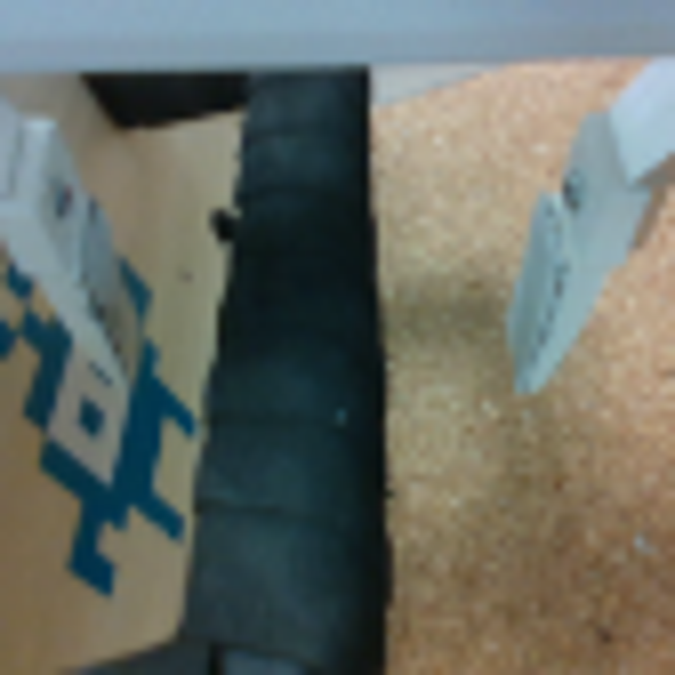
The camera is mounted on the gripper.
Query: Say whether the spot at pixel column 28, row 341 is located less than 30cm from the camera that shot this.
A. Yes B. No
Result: A
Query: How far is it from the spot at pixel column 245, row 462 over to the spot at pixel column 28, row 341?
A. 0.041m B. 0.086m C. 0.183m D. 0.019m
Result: B
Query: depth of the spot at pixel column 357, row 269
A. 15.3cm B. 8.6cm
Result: A
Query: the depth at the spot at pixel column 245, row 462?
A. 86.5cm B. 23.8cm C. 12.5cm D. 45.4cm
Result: C
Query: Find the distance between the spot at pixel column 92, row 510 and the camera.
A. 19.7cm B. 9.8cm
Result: A
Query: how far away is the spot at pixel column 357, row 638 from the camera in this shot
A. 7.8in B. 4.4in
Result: B
